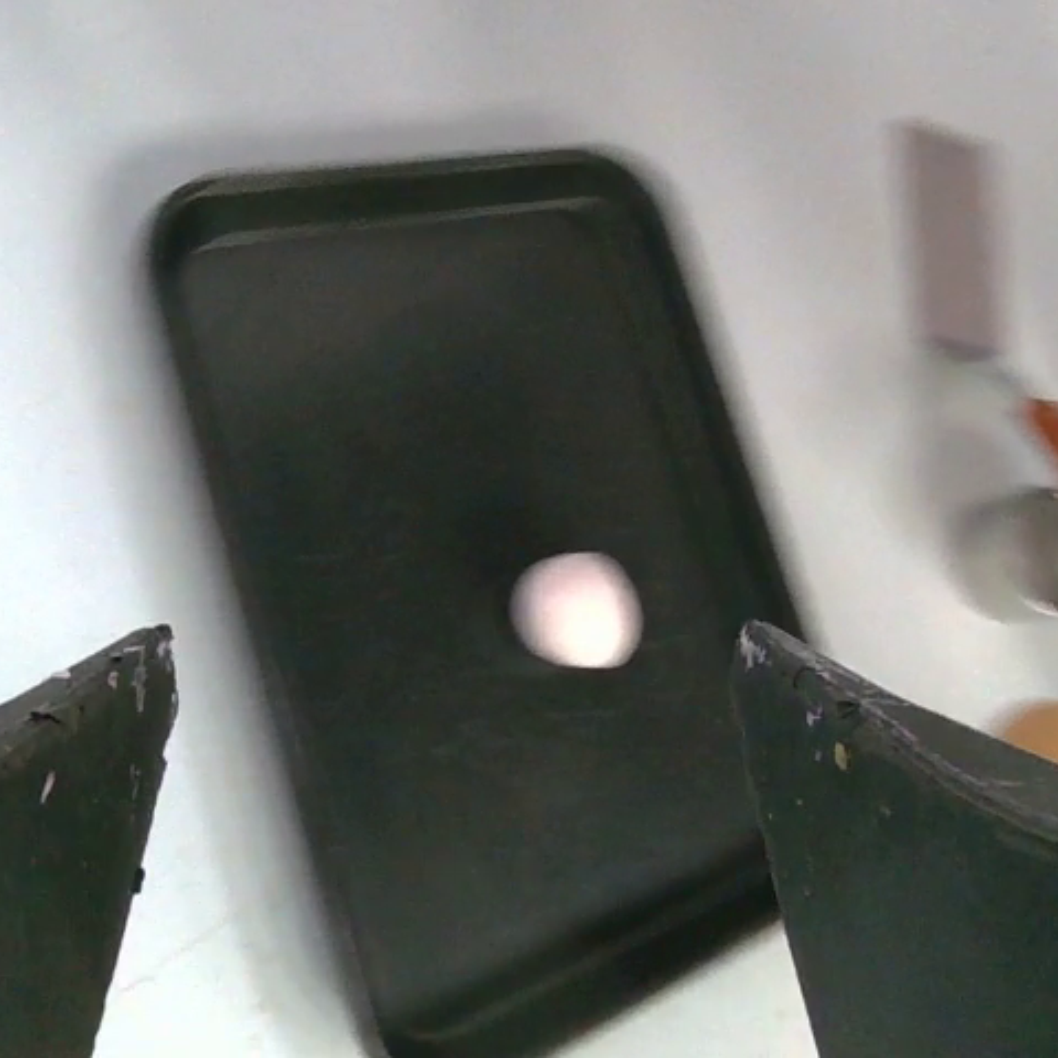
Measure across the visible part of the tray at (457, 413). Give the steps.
Real span ~ 34.8 cm
Opposite edges: (394, 166), (629, 1004)
Apparent span = sqrt((629 - 394)**2 + (1004 - 166)**2) = 870 px
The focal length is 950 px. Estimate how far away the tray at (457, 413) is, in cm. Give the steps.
Depth = focal length * real span / apparent span = 950 * 34.8 / 870 = 38.0 cm
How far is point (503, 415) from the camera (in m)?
0.407
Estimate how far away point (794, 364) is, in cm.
47.8
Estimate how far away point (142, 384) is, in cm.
35.0
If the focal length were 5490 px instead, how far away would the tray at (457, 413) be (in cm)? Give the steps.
Depth = focal length * real span / apparent span = 5490 * 34.8 / 870 = 219.6 cm
